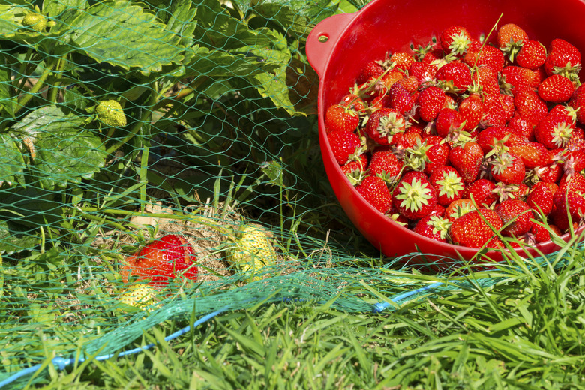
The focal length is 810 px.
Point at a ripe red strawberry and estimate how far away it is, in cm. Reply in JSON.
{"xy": [161, 261], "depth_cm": 47.5}
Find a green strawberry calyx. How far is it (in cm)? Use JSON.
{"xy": [414, 195], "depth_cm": 46.5}
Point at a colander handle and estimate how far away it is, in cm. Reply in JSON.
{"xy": [325, 40], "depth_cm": 48.6}
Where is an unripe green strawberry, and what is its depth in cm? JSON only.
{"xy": [251, 250], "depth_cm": 48.8}
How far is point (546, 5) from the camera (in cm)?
51.5
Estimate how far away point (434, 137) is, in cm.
48.7
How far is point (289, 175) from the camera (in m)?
0.535
